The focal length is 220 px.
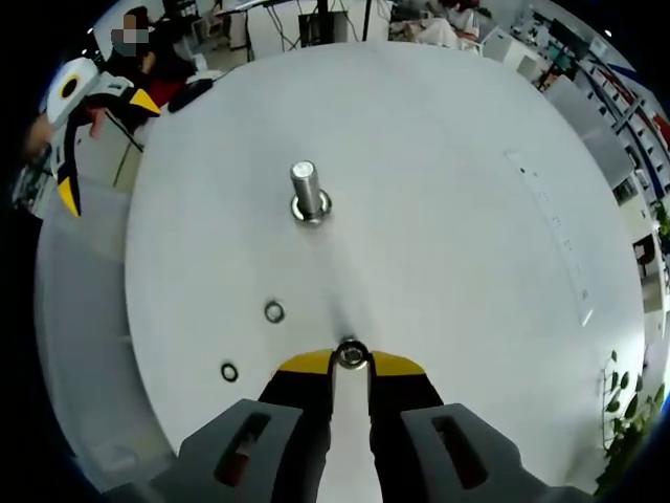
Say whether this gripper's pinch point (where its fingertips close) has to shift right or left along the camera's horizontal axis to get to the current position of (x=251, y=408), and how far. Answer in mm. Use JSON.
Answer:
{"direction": "left", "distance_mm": 34}

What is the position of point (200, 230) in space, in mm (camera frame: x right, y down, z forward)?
(-153, -28, 203)

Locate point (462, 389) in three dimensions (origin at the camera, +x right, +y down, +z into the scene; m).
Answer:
(0.111, 0.124, 0.159)

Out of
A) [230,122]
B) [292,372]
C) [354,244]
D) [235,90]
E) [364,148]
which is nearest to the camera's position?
[292,372]

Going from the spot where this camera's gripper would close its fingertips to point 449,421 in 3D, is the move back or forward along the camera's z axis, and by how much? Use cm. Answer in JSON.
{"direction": "back", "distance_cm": 7.5}

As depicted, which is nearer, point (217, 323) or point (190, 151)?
point (217, 323)

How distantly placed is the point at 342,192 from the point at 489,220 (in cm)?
16.6

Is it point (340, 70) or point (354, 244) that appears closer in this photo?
point (354, 244)

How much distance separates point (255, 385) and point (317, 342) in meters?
0.070

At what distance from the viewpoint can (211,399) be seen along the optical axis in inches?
6.01

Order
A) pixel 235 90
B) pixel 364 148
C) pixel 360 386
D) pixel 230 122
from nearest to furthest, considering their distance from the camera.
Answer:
pixel 360 386 < pixel 364 148 < pixel 230 122 < pixel 235 90

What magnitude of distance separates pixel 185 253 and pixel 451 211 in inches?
11.25

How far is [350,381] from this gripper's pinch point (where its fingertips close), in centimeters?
5.7

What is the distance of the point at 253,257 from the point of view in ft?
0.639

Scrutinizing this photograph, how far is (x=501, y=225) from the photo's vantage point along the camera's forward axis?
0.208 metres

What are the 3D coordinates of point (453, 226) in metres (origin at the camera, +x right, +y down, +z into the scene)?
(0.113, -0.030, 0.206)

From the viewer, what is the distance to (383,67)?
1.006 feet

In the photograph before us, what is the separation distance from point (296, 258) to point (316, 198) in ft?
0.186

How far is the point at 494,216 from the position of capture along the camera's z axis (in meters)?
0.211

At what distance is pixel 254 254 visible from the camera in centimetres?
19.6

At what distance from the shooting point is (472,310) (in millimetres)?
181

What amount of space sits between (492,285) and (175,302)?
0.326 meters

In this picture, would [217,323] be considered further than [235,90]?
No

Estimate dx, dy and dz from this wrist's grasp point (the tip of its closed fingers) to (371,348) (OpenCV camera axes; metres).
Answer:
(0.019, 0.014, 0.047)

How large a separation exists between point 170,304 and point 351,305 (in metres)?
0.189

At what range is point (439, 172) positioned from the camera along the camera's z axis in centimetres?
22.6

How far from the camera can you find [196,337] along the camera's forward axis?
170 mm
